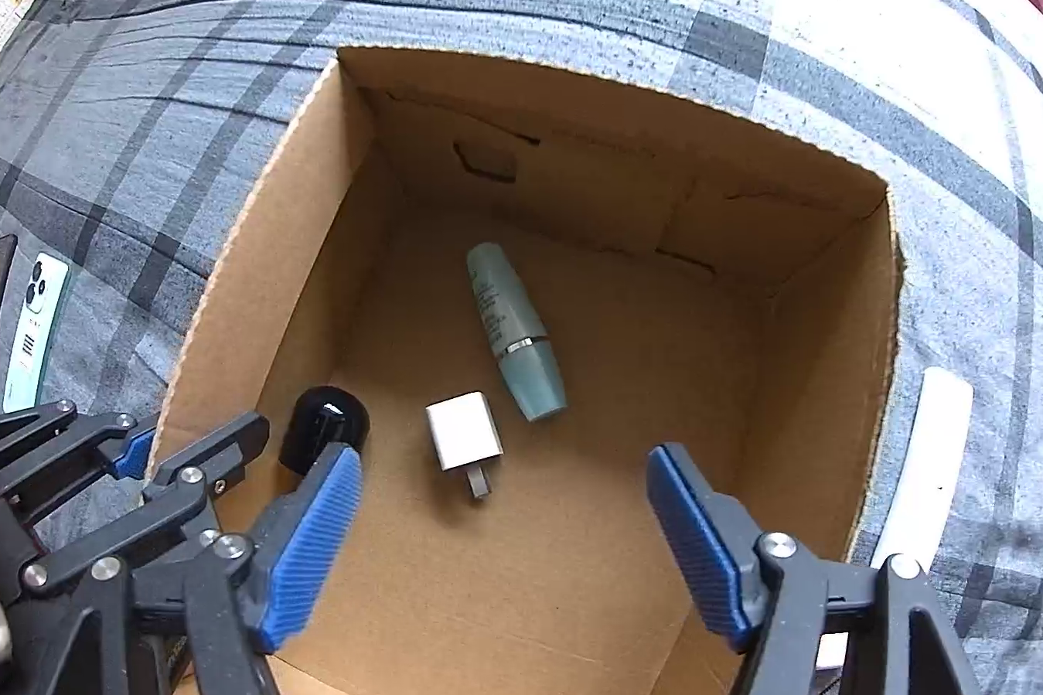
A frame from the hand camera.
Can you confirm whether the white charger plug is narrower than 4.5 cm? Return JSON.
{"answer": true}

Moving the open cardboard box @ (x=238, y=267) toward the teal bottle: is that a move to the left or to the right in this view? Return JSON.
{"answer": "right"}

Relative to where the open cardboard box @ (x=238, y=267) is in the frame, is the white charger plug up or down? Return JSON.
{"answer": "down"}

